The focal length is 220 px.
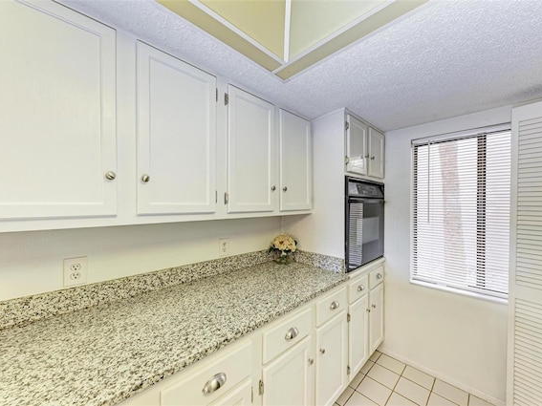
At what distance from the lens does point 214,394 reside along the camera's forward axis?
816mm

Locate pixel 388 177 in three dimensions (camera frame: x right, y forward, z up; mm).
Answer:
(1120, 2107, 247)

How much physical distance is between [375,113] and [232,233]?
1422mm

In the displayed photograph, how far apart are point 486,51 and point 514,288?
1351 mm

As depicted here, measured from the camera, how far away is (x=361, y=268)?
1.78 m

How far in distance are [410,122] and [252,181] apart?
4.89ft

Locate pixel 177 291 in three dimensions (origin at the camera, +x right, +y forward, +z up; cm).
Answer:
(-52, 121, -49)

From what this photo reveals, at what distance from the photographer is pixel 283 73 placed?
1192mm

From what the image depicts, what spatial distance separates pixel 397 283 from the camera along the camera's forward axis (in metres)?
2.06

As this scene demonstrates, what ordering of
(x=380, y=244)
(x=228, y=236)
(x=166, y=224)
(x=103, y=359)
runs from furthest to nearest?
(x=380, y=244) > (x=228, y=236) > (x=166, y=224) > (x=103, y=359)

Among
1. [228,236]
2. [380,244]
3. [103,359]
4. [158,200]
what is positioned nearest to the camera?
[103,359]

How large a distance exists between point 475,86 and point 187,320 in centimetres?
198

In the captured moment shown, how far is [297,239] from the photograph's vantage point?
193 cm

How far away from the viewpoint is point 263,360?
1.00m

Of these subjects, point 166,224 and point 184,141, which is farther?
point 166,224

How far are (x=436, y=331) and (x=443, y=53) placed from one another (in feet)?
6.71

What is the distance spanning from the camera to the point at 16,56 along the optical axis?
0.71 metres

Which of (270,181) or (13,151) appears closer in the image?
(13,151)

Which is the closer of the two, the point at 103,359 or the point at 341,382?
the point at 103,359

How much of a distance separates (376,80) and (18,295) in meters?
1.96

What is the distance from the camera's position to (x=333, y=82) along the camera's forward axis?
1.27 meters

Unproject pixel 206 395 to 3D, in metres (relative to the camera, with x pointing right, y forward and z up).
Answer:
(-0.23, 0.79, -0.69)

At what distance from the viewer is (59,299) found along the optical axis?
95cm
